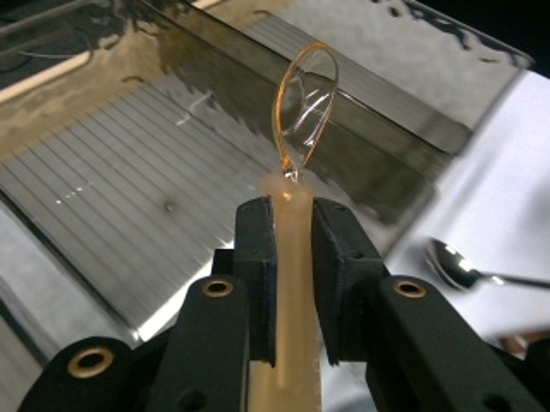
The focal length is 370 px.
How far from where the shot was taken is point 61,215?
9.40 inches

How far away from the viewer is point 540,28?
1.578 ft

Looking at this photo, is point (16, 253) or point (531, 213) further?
point (531, 213)

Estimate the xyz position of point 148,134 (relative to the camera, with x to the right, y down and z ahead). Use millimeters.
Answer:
(-98, -55, 285)

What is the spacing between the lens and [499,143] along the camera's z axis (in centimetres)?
34.1

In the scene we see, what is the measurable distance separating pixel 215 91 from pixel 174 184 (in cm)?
7.8

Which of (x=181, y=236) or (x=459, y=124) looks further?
(x=459, y=124)

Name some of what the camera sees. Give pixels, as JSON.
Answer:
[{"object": "clear amber plastic spoon", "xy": [308, 103]}]

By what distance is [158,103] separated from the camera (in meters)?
0.305

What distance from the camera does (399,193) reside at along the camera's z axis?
0.731 feet

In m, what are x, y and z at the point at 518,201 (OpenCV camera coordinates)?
(0.194, -0.003, 0.306)

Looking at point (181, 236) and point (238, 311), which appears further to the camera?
point (181, 236)

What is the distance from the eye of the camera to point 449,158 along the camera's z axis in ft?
0.697

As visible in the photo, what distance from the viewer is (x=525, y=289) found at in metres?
0.262

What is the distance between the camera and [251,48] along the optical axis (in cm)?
24.4

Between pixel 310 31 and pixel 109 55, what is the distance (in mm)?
205

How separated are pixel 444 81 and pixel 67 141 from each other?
31.8 centimetres

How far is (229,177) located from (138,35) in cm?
14.1
